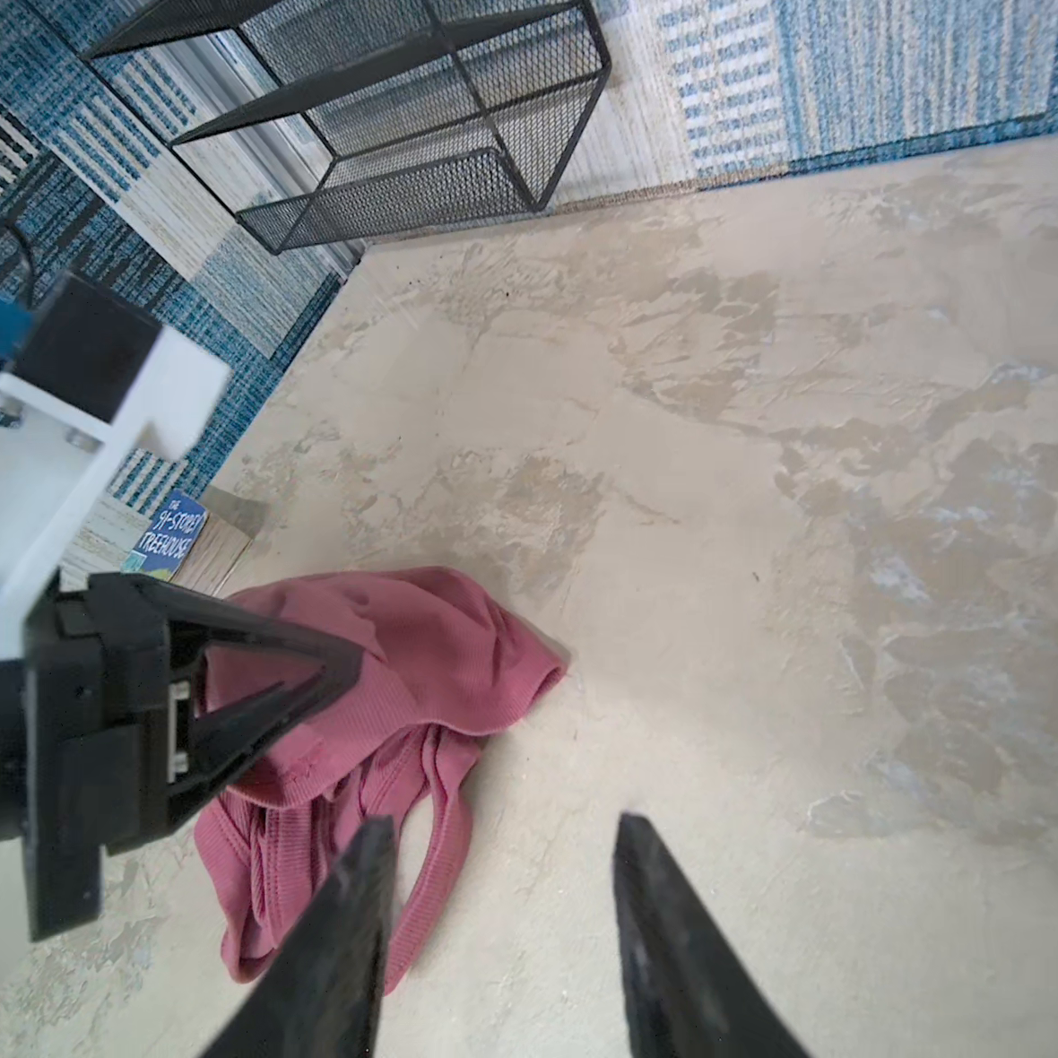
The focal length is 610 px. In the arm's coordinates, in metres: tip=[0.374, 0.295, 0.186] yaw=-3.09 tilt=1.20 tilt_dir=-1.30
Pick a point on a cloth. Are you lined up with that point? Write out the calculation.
Cloth: at (435, 661)
Where the gripper would land, going straight down: (741, 950)
Error right in the image ≈ -0.104 m
Error up in the image ≈ 0.107 m
Image right, in the arm's axes = (cos(yaw), sin(yaw)) = (cos(-3.09), sin(-3.09)) = (-0.999, -0.052)
Image up, in the arm's axes = (-sin(yaw), cos(yaw)) = (0.052, -0.999)
Move = error right × image right + error up × image up = -0.104 × (-0.999, -0.052) + 0.107 × (0.052, -0.999) = (0.109, -0.101) m
Goal = tip + move = (0.374, 0.295) + (0.109, -0.101) = (0.483, 0.194) m
Length of the move = √(0.109² + (-0.101)²) = 0.149 m
Lined up (within 0.02 m)? 0.149 ≥ 0.02, so no
